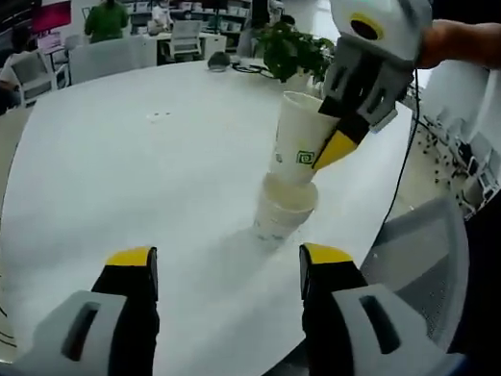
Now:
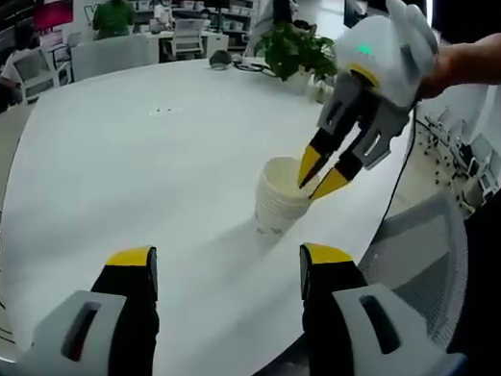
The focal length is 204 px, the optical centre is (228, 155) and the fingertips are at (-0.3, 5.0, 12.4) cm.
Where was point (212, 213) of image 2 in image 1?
[212, 218]
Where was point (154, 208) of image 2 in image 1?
[153, 212]
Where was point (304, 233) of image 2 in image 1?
[304, 237]
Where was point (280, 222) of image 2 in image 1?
[280, 229]
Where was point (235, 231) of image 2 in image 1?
[234, 236]
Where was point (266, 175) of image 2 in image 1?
[266, 182]
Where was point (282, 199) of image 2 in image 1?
[282, 206]
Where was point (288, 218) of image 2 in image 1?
[289, 225]
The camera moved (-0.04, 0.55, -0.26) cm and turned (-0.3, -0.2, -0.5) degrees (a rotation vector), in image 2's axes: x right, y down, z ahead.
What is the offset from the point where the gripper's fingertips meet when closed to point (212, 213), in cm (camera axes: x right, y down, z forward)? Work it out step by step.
Match in image 1: (212, 218)
Lens distortion: small
With the camera's turn undone = (212, 218) rotated by (0.3, 0.2, 0.5) degrees = (212, 217)
Disparity in y = 217 - 213 = 4 px, too small to triangulate
Depth ≈ 32.8 cm
Right of the camera ≈ -2.5 cm
Down from the camera ≈ 9.6 cm
From the fingertips = (right, down, depth) - fingertips = (-2.5, 9.6, 32.8) - (-0.3, 5.0, 12.4) = (-2.2, 4.6, 20.4) cm
Is that point where the fingertips would close? no
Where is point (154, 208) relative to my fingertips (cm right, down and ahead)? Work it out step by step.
Match in image 1: (153, 212)
Lens distortion: small
With the camera's turn undone = (153, 212) rotated by (0.3, 0.2, 0.5) degrees = (153, 210)
Disparity in y = 210 - 208 = 2 px, too small to triangulate
Depth ≈ 32.0 cm
Right of the camera ≈ -12.5 cm
Down from the camera ≈ 9.0 cm
From the fingertips = (right, down, depth) - fingertips = (-12.5, 9.0, 32.0) - (-0.3, 5.0, 12.4) = (-12.2, 4.0, 19.6) cm
Is that point where the fingertips would close? no
